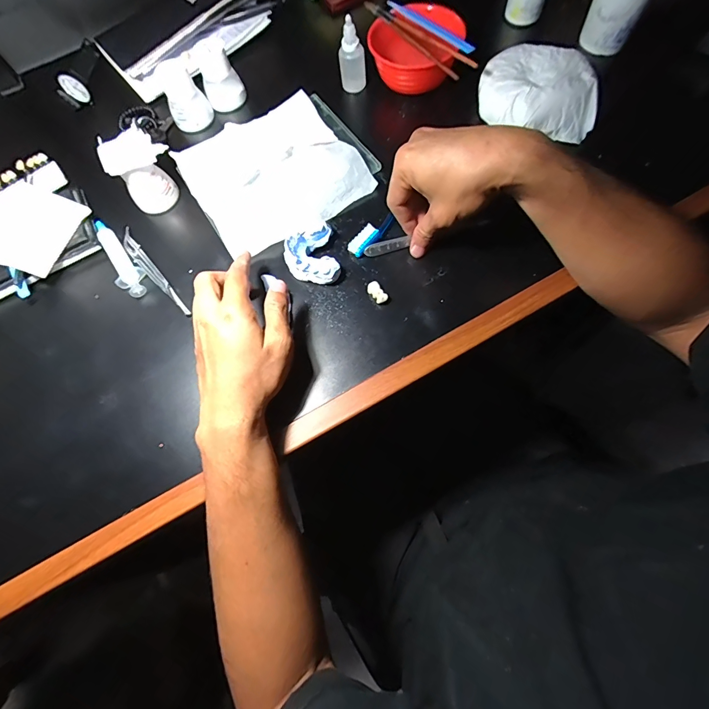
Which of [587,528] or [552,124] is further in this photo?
[552,124]

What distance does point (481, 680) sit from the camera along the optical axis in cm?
22.3

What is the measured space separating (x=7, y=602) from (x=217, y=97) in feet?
1.872

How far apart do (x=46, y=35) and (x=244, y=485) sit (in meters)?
0.708

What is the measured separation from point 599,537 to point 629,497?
3.10 inches

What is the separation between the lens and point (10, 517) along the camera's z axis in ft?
1.099

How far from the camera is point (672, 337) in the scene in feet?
1.108

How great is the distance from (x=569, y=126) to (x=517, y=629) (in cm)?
47.3

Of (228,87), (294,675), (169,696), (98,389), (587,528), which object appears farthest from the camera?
(169,696)

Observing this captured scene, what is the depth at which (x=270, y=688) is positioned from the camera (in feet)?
0.882

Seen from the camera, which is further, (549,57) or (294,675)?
(549,57)

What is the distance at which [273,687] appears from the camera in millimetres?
269

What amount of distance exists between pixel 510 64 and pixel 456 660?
22.63 inches

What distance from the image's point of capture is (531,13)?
0.469 meters

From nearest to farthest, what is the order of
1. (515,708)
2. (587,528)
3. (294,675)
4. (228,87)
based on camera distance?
(515,708)
(294,675)
(587,528)
(228,87)

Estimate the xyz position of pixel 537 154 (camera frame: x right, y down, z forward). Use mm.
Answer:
(133, -146, 271)

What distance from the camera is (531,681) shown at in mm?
191

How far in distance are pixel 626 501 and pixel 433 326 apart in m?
0.231

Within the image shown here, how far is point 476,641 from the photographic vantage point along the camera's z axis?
0.828 ft

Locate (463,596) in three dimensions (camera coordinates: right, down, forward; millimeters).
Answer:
(90, 200, 307)

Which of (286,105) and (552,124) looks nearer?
(552,124)

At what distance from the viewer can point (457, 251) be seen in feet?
1.307

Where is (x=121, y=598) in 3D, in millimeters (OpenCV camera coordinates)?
(-581, 608, 928)
